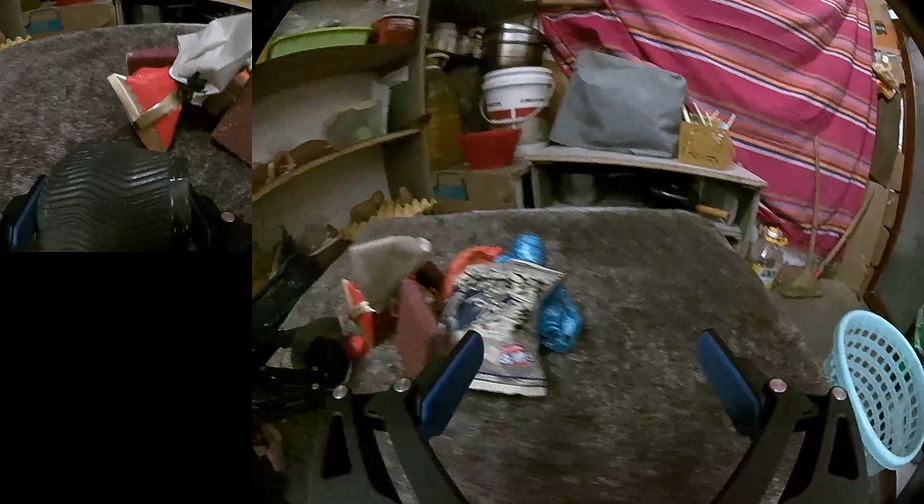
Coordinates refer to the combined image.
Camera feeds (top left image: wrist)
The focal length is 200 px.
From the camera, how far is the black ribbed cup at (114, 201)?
85 mm
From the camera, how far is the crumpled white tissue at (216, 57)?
120 mm
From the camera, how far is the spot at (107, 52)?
295 mm
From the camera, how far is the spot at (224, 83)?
120 mm
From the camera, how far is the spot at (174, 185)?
90 mm
